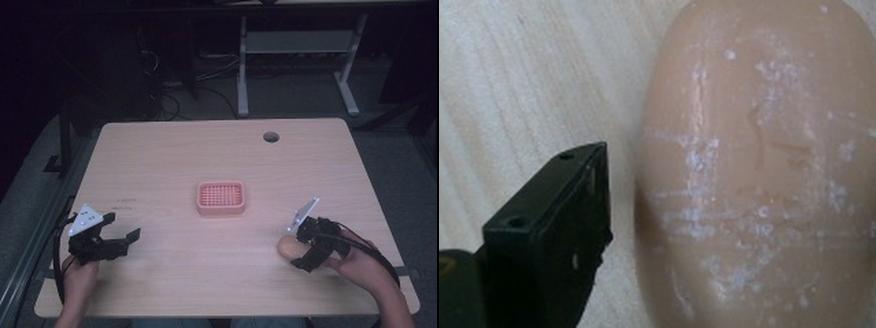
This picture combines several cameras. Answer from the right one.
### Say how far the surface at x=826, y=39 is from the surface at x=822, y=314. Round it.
2 inches

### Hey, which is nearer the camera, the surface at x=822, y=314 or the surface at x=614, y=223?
the surface at x=822, y=314

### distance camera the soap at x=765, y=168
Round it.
4 inches

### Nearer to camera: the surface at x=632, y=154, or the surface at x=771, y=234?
the surface at x=771, y=234

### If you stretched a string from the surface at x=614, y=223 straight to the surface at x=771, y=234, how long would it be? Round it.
2 inches

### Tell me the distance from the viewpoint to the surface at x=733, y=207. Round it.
4 inches

